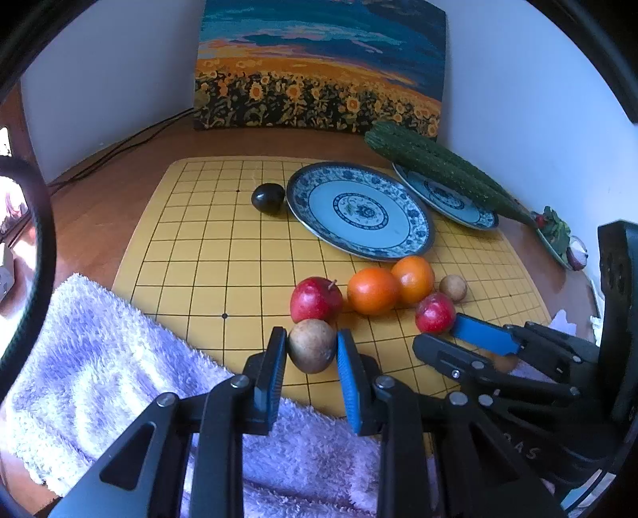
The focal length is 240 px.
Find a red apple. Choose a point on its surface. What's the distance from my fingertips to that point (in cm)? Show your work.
Where the fingertips would meet: at (308, 335), depth ≈ 13.1 cm
Red apple: at (315, 299), depth ≈ 13.1 cm
Ahead = object depth − fingertip depth = 13.1 − 13.1 = 0.0 cm
Right of the fingertips ≈ 0.4 cm
Down from the fingertips ≈ -2.0 cm
Distance = √(ahead² + right² + down²) = √(0.0² + 0.4² + (-2.0)²) = 2.0 cm
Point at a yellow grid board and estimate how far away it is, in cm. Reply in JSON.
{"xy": [207, 255], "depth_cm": 17.1}
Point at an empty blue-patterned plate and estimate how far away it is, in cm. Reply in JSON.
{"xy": [361, 209], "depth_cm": 22.8}
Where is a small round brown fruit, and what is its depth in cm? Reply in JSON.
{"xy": [312, 344], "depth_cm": 10.7}
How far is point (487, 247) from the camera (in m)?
0.248
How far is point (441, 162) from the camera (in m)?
0.257
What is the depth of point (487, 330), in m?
0.132
